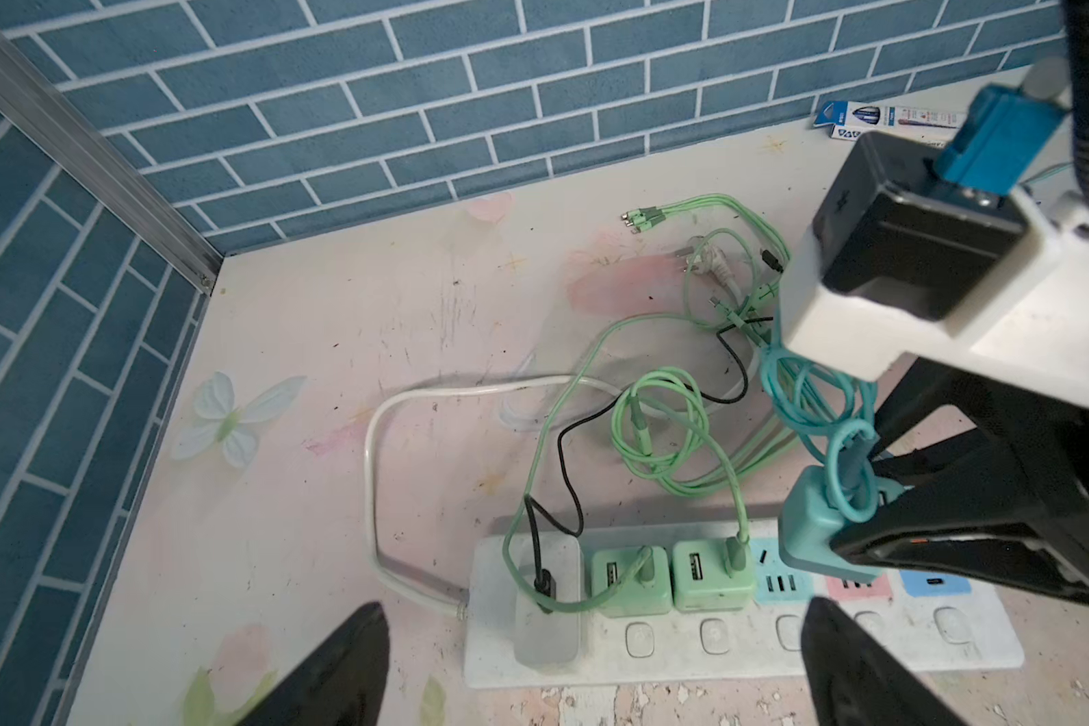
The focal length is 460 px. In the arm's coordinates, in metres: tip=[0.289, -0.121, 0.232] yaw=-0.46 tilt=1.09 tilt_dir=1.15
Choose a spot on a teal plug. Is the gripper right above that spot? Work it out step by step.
Teal plug: at (808, 535)
Where the gripper would land: (613, 677)
Error right in the picture ≈ 0.086 m
Error up in the picture ≈ 0.039 m
Picture right, in the arm's axes = (cos(yaw), sin(yaw)) = (cos(-0.46), sin(-0.46)) = (0.896, -0.444)
Picture up, in the arm's axes = (-sin(yaw), cos(yaw)) = (0.444, 0.896)
Move = error right × picture right + error up × picture up = 0.086 × (0.896, -0.444) + 0.039 × (0.444, 0.896) = (0.094, -0.003) m
Target = tip + move = (0.289, -0.121) + (0.094, -0.003) = (0.383, -0.124) m
Length of the move = √(0.094² + (-0.003)²) = 0.094 m
Lined up (within 0.02 m)? 0.094 ≥ 0.02, so no
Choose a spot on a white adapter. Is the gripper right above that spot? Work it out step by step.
White adapter: at (549, 640)
Where the gripper would land: (613, 677)
Error right in the picture ≈ -0.028 m
Error up in the picture ≈ 0.012 m
Picture right, in the arm's axes = (cos(yaw), sin(yaw)) = (cos(-0.46), sin(-0.46)) = (0.896, -0.444)
Picture up, in the arm's axes = (-sin(yaw), cos(yaw)) = (0.444, 0.896)
Move = error right × picture right + error up × picture up = -0.028 × (0.896, -0.444) + 0.012 × (0.444, 0.896) = (-0.020, 0.023) m
Target = tip + move = (0.289, -0.121) + (-0.020, 0.023) = (0.269, -0.098) m
Length of the move = √((-0.020)² + 0.023²) = 0.030 m
Lined up (within 0.02 m)? 0.030 ≥ 0.02, so no
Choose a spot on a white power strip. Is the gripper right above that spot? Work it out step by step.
White power strip: at (733, 648)
Where the gripper would land: (613, 677)
Error right in the picture ≈ 0.067 m
Error up in the picture ≈ 0.011 m
Picture right, in the arm's axes = (cos(yaw), sin(yaw)) = (cos(-0.46), sin(-0.46)) = (0.896, -0.444)
Picture up, in the arm's axes = (-sin(yaw), cos(yaw)) = (0.444, 0.896)
Move = error right × picture right + error up × picture up = 0.067 × (0.896, -0.444) + 0.011 × (0.444, 0.896) = (0.065, -0.020) m
Target = tip + move = (0.289, -0.121) + (0.065, -0.020) = (0.354, -0.141) m
Length of the move = √(0.065² + (-0.020)²) = 0.068 m
Lined up (within 0.02 m)? 0.068 ≥ 0.02, so no
